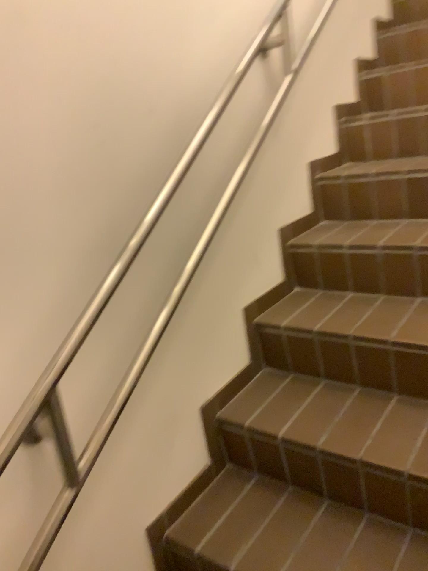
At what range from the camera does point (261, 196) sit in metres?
1.53

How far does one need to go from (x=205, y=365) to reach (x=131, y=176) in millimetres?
575

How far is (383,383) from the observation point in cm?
135

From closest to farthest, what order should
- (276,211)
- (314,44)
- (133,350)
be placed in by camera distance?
(133,350), (276,211), (314,44)

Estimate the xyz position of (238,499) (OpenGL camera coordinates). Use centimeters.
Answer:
(7, -59, -129)

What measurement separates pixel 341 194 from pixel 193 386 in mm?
957

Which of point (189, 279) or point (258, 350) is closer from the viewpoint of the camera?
point (189, 279)

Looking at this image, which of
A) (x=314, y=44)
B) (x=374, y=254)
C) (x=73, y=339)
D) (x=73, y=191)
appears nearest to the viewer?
(x=73, y=339)

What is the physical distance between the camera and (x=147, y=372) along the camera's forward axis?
117 centimetres

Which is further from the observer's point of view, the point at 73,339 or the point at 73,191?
the point at 73,191

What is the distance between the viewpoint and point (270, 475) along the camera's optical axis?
4.47 feet

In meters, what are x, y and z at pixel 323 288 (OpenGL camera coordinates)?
(0.38, -0.03, -1.65)

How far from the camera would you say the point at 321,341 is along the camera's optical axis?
1399mm

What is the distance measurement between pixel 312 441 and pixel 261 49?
115 cm

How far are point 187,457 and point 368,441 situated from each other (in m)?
0.48

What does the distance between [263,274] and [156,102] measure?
665mm

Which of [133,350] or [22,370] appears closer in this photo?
[22,370]

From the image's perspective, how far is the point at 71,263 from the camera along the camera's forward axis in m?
0.96

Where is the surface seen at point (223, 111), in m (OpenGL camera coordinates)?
(0.03, 0.47, -1.34)

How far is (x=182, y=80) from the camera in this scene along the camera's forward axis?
1.20 m

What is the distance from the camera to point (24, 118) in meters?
0.86

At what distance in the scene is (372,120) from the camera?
1.93m

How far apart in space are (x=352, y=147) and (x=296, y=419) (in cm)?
119
